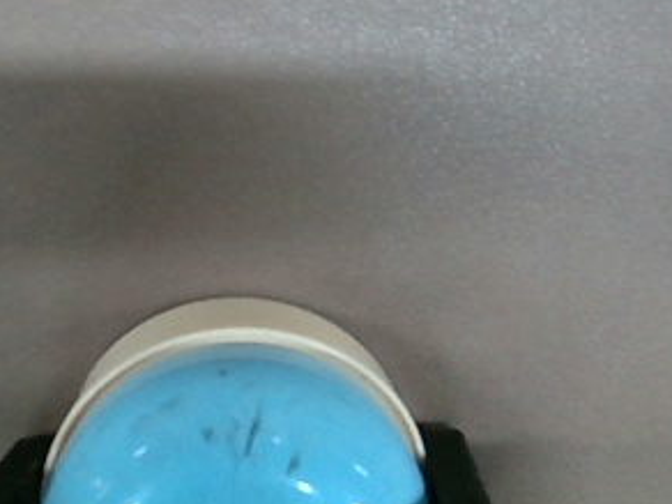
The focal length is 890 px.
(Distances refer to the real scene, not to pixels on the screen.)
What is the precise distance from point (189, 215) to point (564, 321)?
0.066 m

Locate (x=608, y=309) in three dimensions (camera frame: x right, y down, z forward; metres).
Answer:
(0.046, 0.009, 0.155)

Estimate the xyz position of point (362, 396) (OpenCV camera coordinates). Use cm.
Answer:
(0.4, 2.1, 13.2)

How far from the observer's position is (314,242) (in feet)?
0.486

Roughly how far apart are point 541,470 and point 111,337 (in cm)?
7.6

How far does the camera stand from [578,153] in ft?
0.490

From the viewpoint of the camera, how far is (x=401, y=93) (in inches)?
5.70

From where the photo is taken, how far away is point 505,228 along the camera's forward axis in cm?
15.1

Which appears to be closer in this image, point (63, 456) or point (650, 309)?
point (63, 456)

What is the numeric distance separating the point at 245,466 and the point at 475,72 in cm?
7.2

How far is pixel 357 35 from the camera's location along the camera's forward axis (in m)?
0.142

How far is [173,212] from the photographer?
145 millimetres

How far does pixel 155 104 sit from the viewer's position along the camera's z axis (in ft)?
0.465

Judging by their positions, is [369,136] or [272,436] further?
[369,136]

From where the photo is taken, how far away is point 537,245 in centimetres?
15.2

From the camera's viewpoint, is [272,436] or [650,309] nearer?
[272,436]

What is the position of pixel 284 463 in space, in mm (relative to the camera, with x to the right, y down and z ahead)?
(-7, 28, 122)

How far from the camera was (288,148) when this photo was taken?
0.475 ft

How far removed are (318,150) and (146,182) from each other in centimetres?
2.9

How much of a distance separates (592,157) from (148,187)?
0.242ft

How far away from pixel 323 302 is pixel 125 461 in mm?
44
